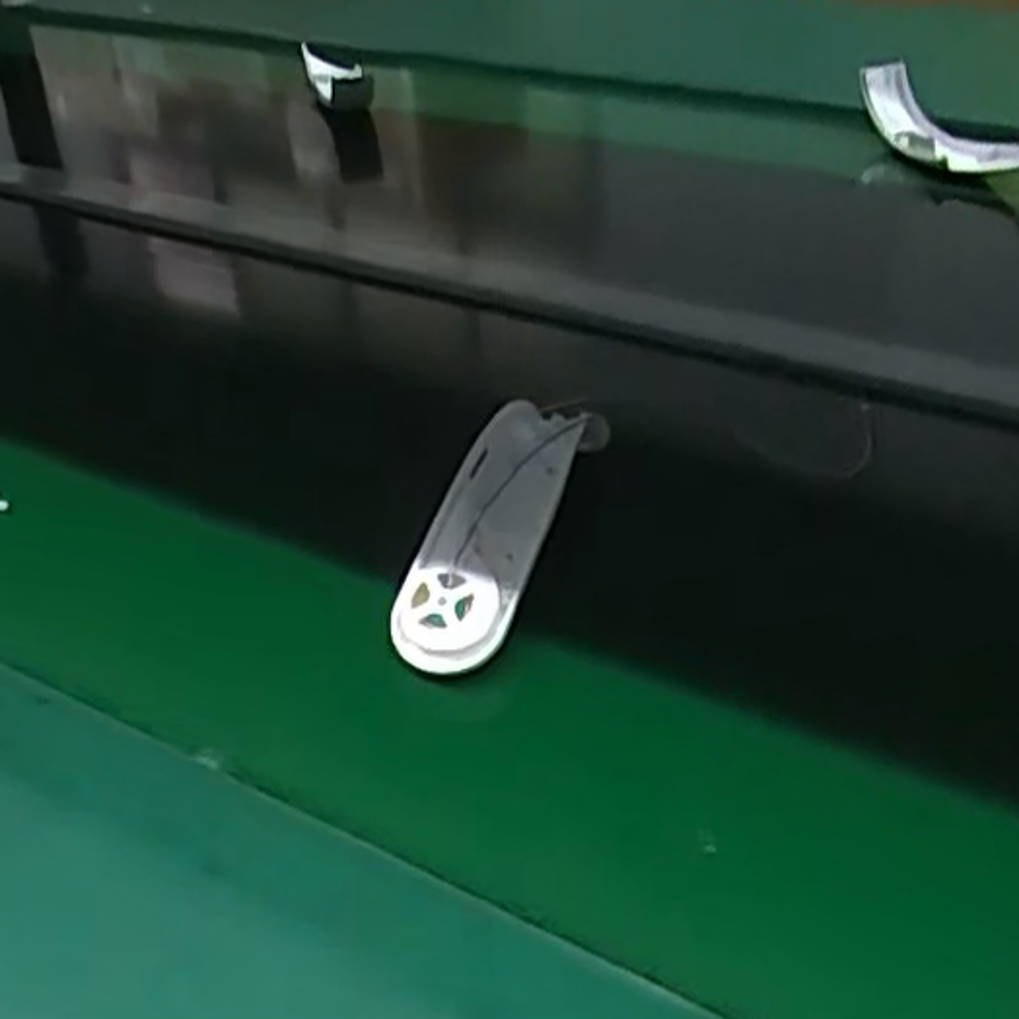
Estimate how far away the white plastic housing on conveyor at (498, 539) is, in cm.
57.3
